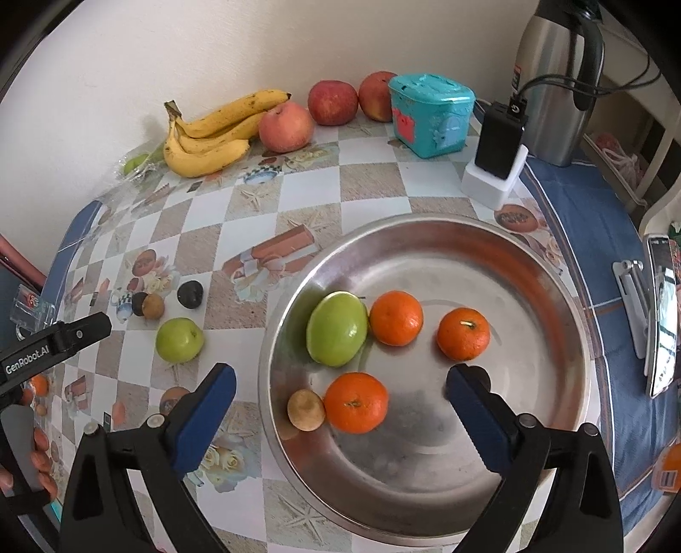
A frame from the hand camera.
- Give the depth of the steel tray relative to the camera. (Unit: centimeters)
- About 15 cm.
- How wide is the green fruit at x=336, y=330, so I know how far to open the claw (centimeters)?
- About 4 cm.
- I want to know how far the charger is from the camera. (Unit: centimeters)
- About 17 cm.
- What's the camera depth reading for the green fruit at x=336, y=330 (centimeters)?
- About 16 cm.
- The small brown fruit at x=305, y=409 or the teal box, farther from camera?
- The teal box.
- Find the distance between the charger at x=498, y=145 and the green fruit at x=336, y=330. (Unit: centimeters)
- About 21 cm.
